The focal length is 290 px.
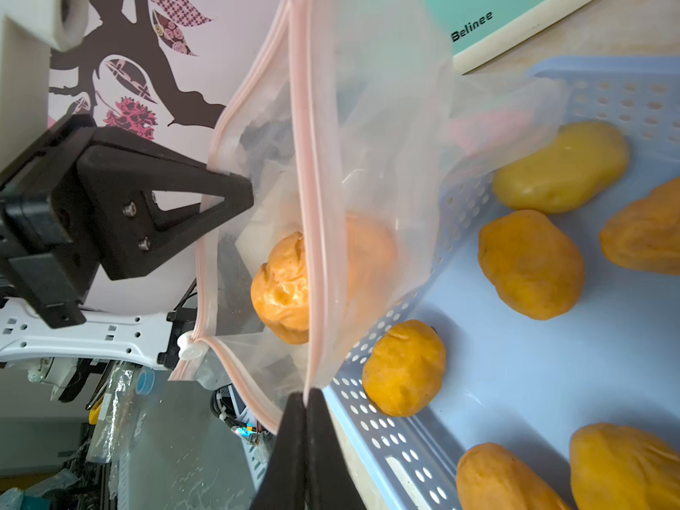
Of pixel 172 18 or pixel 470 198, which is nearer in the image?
pixel 470 198

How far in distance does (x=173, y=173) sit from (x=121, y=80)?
1.509 ft

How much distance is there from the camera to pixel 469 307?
0.998 feet

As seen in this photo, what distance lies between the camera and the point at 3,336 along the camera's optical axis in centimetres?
29.0

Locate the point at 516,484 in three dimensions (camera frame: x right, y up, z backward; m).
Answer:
(0.113, -0.139, -0.207)

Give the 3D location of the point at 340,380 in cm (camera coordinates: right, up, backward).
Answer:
(-0.1, -11.6, -29.1)

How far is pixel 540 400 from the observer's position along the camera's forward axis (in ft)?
0.835

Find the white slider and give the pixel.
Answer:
(191,348)

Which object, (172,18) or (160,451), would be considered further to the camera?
(160,451)

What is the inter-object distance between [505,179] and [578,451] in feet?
0.637

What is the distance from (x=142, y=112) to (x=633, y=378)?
0.680 meters

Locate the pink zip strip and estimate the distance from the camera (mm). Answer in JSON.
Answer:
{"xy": [306, 177], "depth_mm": 87}

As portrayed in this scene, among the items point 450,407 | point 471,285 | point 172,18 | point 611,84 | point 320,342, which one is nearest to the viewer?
point 320,342

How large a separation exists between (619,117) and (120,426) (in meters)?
0.928

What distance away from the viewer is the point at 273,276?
0.521 feet

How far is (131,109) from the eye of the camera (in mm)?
449

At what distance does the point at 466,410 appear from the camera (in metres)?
0.280

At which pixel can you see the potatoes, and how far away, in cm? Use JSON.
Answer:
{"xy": [531, 264], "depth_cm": 23.9}

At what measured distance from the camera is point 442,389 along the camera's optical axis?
0.295 meters

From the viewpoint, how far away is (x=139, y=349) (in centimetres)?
32.9
